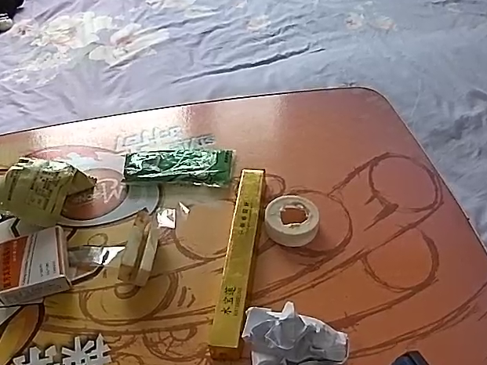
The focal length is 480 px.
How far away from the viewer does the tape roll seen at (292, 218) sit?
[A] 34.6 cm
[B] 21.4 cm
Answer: A
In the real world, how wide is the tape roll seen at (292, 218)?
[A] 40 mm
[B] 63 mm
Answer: A
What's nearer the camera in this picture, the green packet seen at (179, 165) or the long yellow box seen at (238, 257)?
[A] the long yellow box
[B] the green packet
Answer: A
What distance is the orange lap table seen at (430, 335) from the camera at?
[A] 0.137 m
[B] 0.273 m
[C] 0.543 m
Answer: B
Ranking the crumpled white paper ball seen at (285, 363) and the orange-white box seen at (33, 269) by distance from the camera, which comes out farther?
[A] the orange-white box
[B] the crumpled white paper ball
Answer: A
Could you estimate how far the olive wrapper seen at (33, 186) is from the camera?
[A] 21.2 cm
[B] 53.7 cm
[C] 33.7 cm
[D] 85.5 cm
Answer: C
